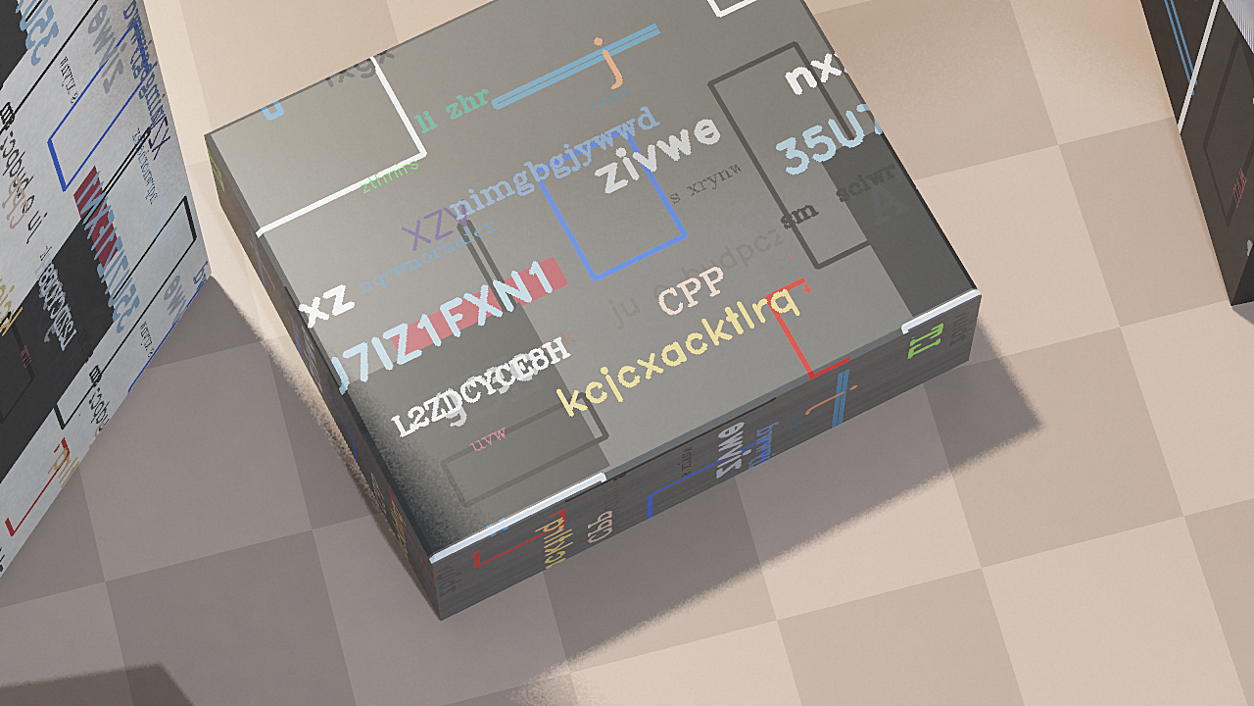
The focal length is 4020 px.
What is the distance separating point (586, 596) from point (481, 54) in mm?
78

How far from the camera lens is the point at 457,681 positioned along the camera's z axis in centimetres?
55.9

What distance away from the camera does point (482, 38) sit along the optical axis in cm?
56.7

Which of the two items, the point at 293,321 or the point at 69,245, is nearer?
the point at 69,245

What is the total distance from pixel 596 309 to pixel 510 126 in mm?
30

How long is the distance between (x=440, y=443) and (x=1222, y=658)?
0.372ft

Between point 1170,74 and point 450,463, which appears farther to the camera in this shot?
point 1170,74

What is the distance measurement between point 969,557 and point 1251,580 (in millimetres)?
40

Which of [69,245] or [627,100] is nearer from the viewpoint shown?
[69,245]

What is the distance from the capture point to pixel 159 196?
0.543 metres

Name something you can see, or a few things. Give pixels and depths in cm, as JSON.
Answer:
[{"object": "box", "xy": [587, 266], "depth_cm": 55.4}]

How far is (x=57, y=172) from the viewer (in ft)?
1.652

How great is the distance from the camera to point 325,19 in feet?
1.959

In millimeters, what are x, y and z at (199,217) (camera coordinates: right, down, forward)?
(-62, -20, 585)

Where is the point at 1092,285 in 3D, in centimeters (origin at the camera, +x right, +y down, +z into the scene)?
(6.7, -1.0, 58.1)

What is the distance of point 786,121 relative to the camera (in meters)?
0.562

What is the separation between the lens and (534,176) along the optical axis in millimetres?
559

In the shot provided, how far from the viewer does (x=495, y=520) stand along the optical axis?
1.773 feet
